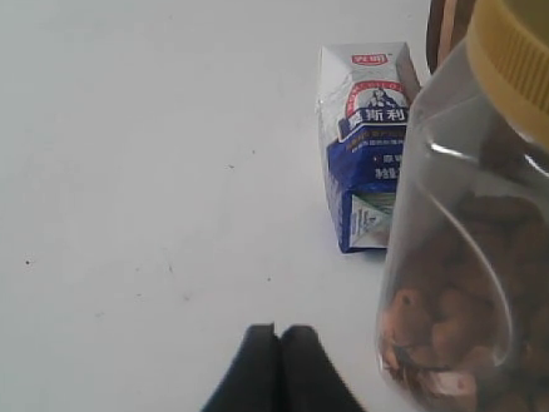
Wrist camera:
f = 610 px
the point at [275, 130] / the small blue-white carton seen at [366, 145] distance:
0.10 meters
far object the point at [174, 103] vs the point at [376, 173]:
the point at [174, 103]
the point at [275, 132] camera depth:
0.34 meters
the small blue-white carton seen at [366, 145] camera distance:
0.25 meters
distant one of the point at [84, 108], the point at [20, 339]:
the point at [84, 108]
the point at [275, 132] to the point at [74, 168] straight line:
0.11 meters
